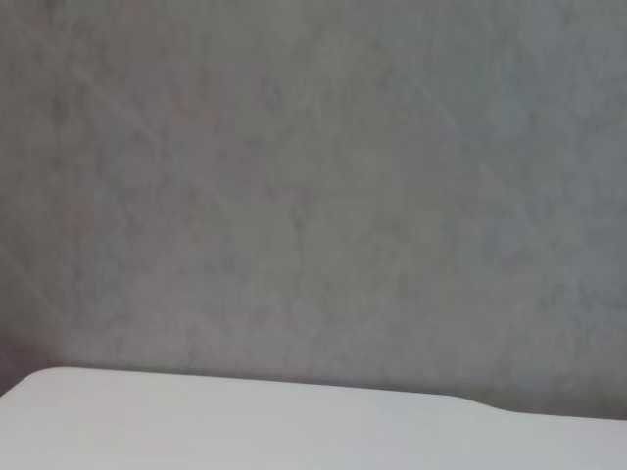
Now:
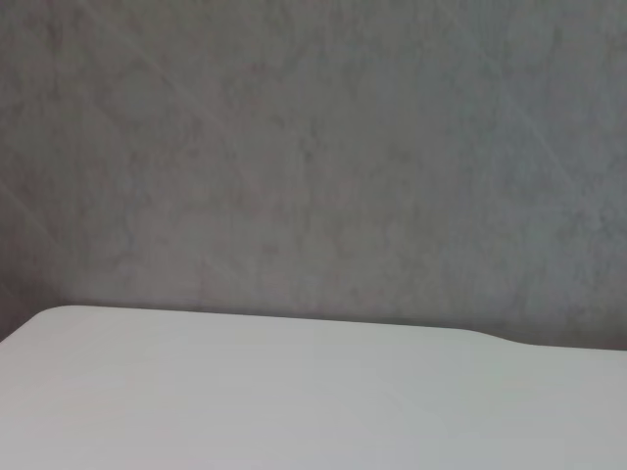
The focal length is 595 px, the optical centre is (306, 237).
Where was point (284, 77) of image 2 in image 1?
[275, 150]
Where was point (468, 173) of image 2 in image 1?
[452, 243]
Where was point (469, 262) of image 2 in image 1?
[454, 329]
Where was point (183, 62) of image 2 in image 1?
[180, 134]
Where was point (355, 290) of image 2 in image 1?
[342, 355]
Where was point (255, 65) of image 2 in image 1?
[248, 138]
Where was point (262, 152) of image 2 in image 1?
[253, 219]
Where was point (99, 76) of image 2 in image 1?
[99, 147]
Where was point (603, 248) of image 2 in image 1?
[584, 317]
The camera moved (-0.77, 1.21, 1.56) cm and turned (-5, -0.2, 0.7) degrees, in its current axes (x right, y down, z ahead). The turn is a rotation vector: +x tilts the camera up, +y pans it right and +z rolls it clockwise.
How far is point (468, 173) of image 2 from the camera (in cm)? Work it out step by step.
In image 1: (452, 243)
Lens distortion: small
With the camera's turn undone = (452, 243) rotated by (5, 0.2, -0.7) degrees = (454, 189)
Shift in y = 189 - 173 = 16 px
Pixels from centre = 189 - 237 = -48 px
Depth = (focal length * move down - pixels from centre * move ahead) / shift = (595 * 1.21 - (-48) * 1.56) / 16 = (719.95 - (-74.88)) / 16 = 794.83 / 16 = 49.7 cm
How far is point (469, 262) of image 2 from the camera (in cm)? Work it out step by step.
In image 1: (454, 329)
Lens distortion: small
With the camera's turn undone = (454, 329) rotated by (5, 0.2, -0.7) degrees = (456, 275)
Shift in x = 456 - 469 = -13 px
Pixels from centre = 456 - 306 = 150 px
Depth = (focal length * move right - pixels from centre * move ahead) / shift = (595 * (-0.77) - 150 * 1.56) / (-13) = (-458.15 - 234) / (-13) = -692.15 / (-13) = 53.2 cm
